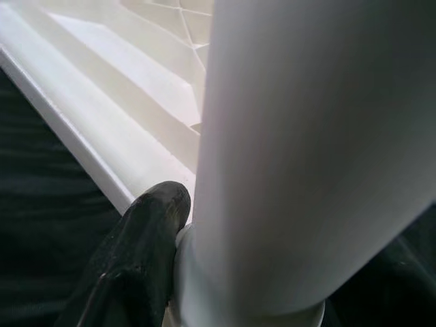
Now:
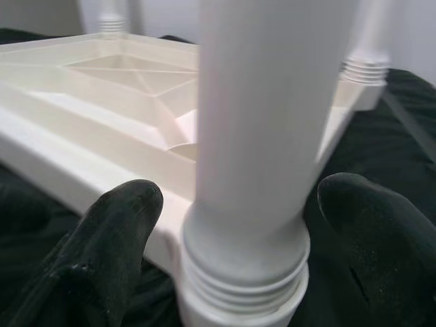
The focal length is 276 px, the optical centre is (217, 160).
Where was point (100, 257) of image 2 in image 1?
on the gripper
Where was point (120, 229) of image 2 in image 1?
on the gripper
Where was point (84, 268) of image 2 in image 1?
on the gripper
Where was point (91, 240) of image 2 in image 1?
on the gripper
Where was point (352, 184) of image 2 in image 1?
on the gripper
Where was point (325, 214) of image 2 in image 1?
on the gripper
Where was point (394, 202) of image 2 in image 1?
on the gripper
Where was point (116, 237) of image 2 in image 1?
on the gripper
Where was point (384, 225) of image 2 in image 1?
out of view
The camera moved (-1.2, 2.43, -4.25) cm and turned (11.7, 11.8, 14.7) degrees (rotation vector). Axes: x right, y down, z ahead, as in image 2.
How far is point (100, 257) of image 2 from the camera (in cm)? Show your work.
In image 1: it moves with the camera, so can't triangulate
Depth ~ 6.0 cm
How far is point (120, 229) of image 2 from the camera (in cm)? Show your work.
In image 1: it moves with the camera, so can't triangulate
Depth ~ 6.8 cm
